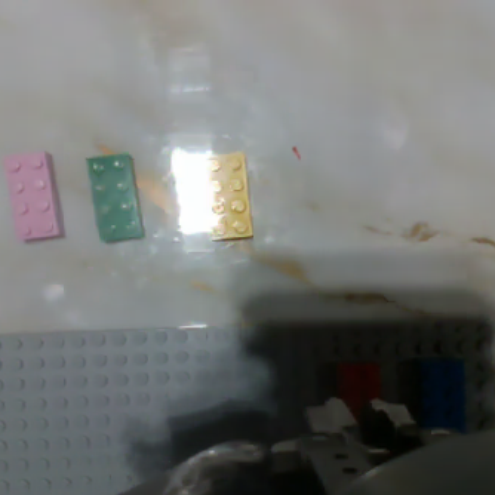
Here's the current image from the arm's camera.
Would the left arm have the shorter reach to the green brick at (108,168), if arms stood at the photo's left and right edges?
a. no
b. yes
b. yes

Moving the green brick at (108,168) away from the photo's centre by pushing: which side is the pusher on, right or left?
a. left
b. right
b. right

